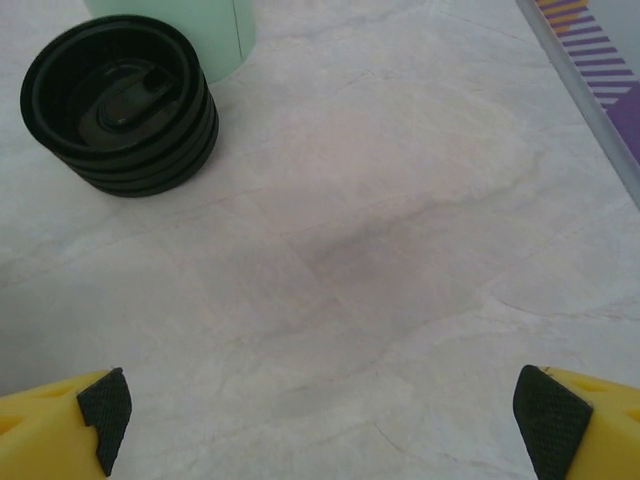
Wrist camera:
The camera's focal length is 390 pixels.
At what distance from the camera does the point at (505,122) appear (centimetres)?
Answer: approximately 26.8 cm
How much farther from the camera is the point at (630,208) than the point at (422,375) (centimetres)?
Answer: approximately 4.4 cm
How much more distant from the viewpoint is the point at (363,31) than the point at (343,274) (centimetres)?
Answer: approximately 7.7 cm
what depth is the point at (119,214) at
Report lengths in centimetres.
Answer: approximately 23.1 cm
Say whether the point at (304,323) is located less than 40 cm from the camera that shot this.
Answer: yep
